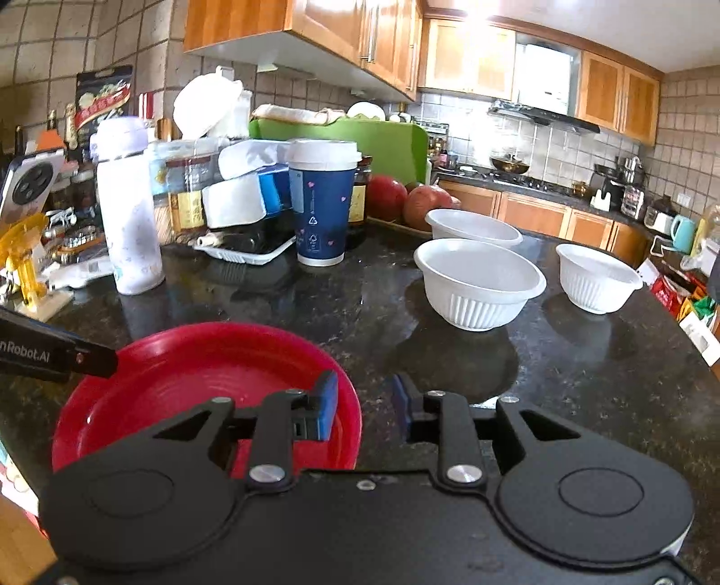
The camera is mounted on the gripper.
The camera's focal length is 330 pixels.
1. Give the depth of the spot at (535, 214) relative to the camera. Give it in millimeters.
About 2324 millimeters
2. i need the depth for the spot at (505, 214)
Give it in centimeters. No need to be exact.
About 240 centimeters
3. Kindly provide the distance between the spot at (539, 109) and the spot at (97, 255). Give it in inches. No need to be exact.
About 111 inches
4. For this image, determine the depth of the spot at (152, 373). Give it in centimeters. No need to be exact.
About 21 centimeters
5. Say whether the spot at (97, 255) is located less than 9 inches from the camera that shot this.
No
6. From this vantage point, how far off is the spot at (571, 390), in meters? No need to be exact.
About 0.24 meters
